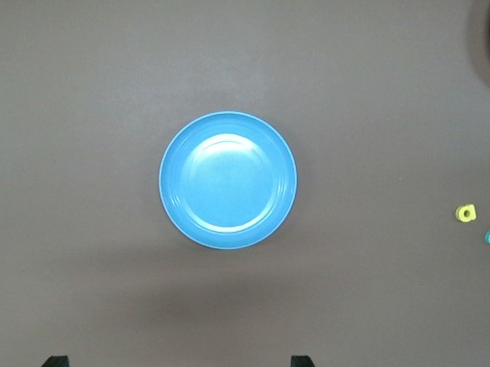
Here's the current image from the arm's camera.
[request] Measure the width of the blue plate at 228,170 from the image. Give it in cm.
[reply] 19.6 cm
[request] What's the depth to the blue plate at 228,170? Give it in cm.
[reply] 55.3 cm
